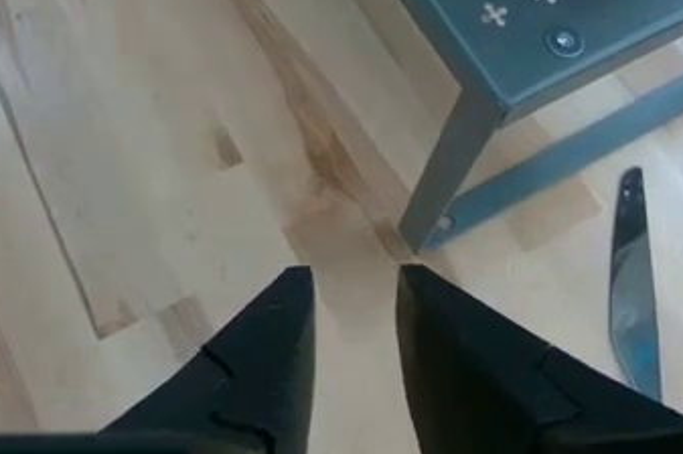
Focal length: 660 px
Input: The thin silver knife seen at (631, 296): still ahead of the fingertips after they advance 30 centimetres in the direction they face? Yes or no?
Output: no
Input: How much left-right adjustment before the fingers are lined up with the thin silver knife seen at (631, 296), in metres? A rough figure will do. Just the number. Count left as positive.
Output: -0.13
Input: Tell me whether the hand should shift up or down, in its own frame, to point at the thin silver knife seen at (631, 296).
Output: down
